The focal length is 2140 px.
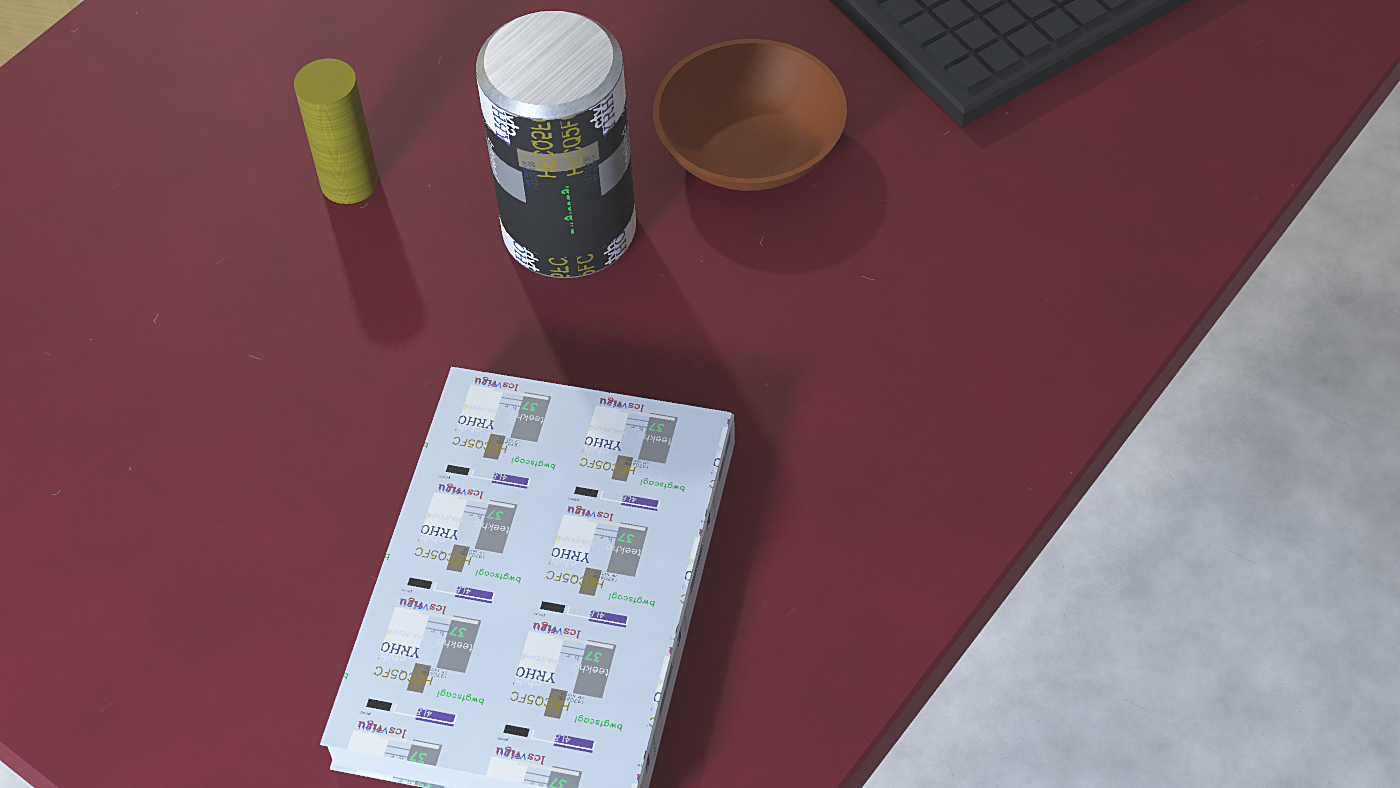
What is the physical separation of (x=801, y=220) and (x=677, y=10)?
159 millimetres

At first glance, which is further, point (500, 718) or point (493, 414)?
point (493, 414)

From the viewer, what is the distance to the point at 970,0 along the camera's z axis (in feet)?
3.67

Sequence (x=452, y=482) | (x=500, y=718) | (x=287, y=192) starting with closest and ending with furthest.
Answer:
(x=500, y=718)
(x=452, y=482)
(x=287, y=192)

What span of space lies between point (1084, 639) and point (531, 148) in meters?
0.94

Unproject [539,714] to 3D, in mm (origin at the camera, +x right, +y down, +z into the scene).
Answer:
(-66, 132, 880)

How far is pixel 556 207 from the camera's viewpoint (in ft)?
3.26

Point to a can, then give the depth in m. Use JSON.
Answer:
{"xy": [558, 142], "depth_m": 0.956}

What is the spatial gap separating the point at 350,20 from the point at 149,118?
0.391ft

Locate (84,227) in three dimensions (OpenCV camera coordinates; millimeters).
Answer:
(-307, -83, 1068)

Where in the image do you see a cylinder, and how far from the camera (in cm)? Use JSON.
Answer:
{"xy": [336, 130], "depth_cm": 102.8}

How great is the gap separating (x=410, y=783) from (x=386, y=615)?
7.2 cm

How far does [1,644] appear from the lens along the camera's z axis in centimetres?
93.4

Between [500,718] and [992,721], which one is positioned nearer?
[500,718]

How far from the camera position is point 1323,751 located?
1.70m

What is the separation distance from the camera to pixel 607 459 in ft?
3.12

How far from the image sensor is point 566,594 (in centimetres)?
91.2

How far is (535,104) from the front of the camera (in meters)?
0.94

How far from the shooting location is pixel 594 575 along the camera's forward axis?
36.11 inches
